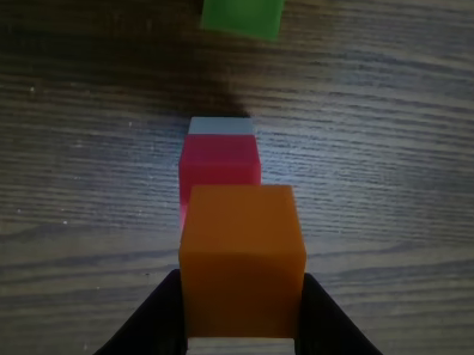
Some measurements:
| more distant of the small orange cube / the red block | the red block |
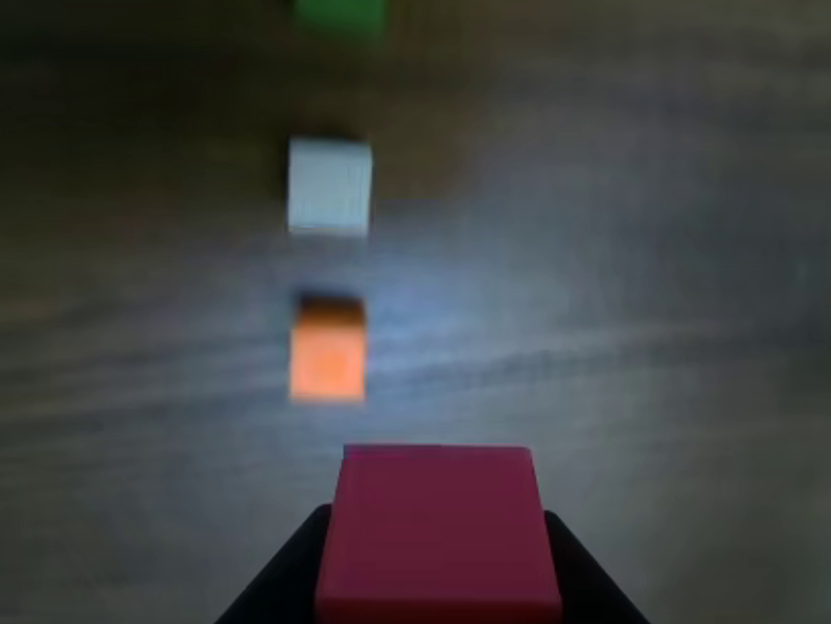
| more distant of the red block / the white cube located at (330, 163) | the white cube |
